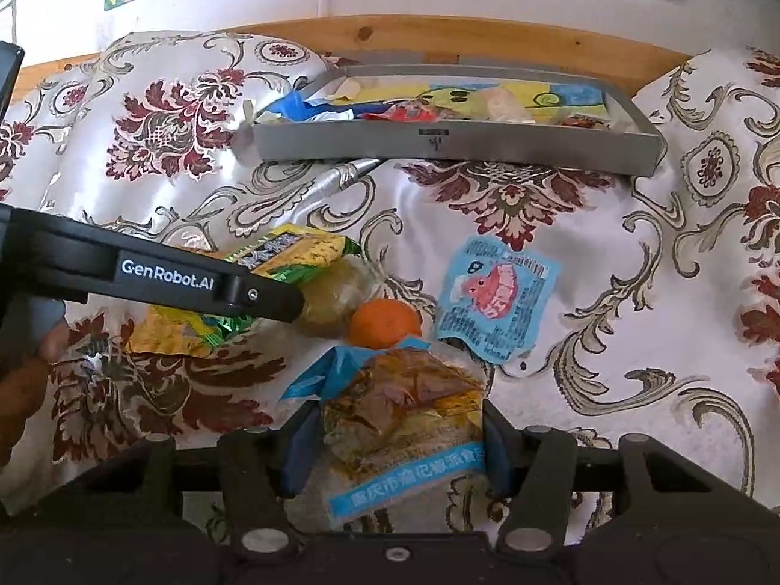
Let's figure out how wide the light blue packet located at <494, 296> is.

~6.1 centimetres

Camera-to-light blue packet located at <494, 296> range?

~25.5 centimetres

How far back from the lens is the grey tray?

~30.4 centimetres

